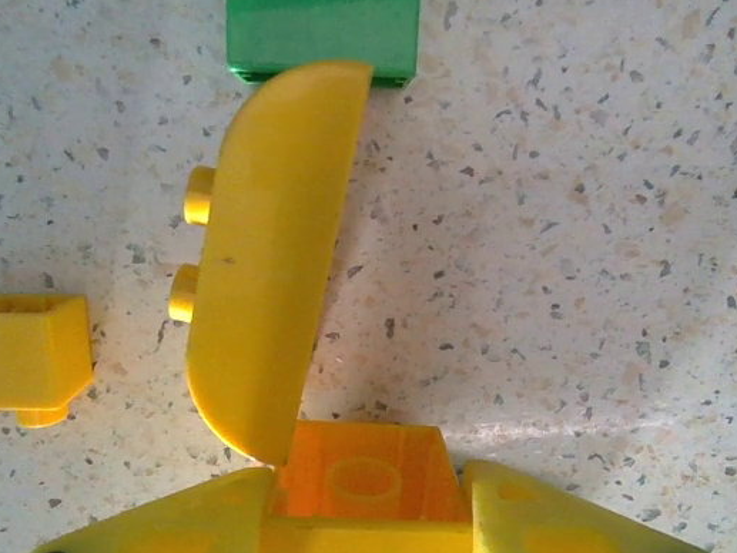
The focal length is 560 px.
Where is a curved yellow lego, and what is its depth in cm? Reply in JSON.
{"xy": [275, 257], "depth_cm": 8.7}
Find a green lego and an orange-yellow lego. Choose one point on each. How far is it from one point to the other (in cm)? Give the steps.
Green lego: pixel (322, 16), depth ≈ 8.9 cm
Orange-yellow lego: pixel (365, 472), depth ≈ 10.0 cm
Gap in the image plane ≈ 7.7 cm
Depth gap = 10.0 − 8.9 = 1.1 cm
Distance = √(gap in the image plane² + depth gap²) = √(7.7² + 1.1²) = 7.8 cm
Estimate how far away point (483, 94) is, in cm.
10.7
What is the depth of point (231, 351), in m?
0.088
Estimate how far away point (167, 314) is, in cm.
11.6
